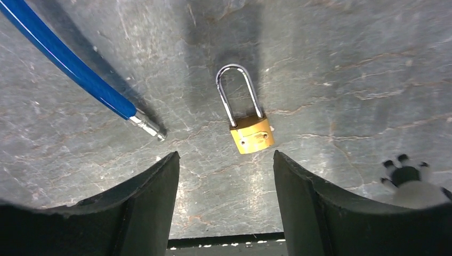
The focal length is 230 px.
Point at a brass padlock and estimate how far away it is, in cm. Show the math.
Position in the image: (251, 133)
Edge pixels: (227, 65), (258, 150)
Apparent span = √((258 - 227)² + (150 - 65)²) = 90 px
Real span ≈ 7.0 cm
Distance from the camera = focal length × real span / apparent span = 230 × 7.0 / 90 = 17.9 cm
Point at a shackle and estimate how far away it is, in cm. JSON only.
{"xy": [233, 66], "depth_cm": 15.8}
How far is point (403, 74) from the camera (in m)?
0.171
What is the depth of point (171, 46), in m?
0.148
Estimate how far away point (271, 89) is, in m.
0.170
